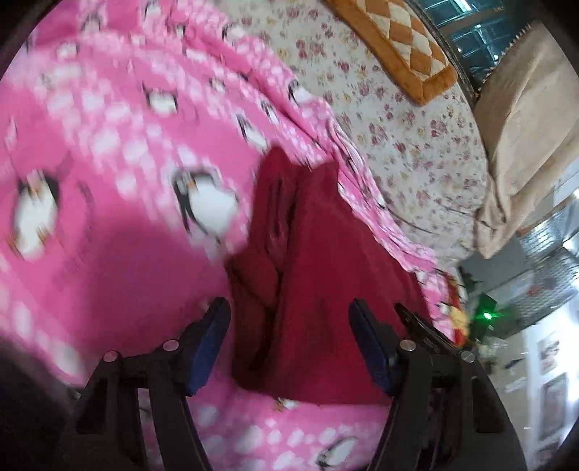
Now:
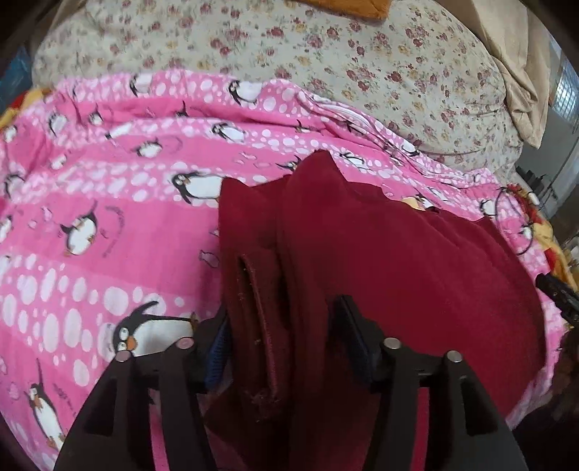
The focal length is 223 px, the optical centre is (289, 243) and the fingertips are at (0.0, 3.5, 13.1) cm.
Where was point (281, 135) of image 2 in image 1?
[300, 138]
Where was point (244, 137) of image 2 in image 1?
[278, 123]
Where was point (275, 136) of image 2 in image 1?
[297, 136]
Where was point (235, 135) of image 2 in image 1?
[273, 118]
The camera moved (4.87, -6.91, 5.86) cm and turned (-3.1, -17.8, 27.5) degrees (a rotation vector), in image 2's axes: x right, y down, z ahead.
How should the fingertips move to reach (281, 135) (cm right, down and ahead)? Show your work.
In image 1: (300, 138)
Lens distortion: too large to triangulate
Depth by eye ≈ 30.8 cm
Right of the camera ≈ -1.2 cm
Down from the camera ≈ -16.2 cm
Offset = (right, down, depth) - fingertips = (-1.2, -16.2, 30.8) - (0.0, 3.5, 13.1) = (-1.2, -19.7, 17.7) cm
Between the fingers? no
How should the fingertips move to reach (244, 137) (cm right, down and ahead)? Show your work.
In image 1: (278, 123)
Lens distortion: too large to triangulate
Depth by eye ≈ 28.2 cm
Right of the camera ≈ -6.3 cm
Down from the camera ≈ -14.8 cm
Offset = (right, down, depth) - fingertips = (-6.3, -14.8, 28.2) - (0.0, 3.5, 13.1) = (-6.3, -18.3, 15.1) cm
Between the fingers? no
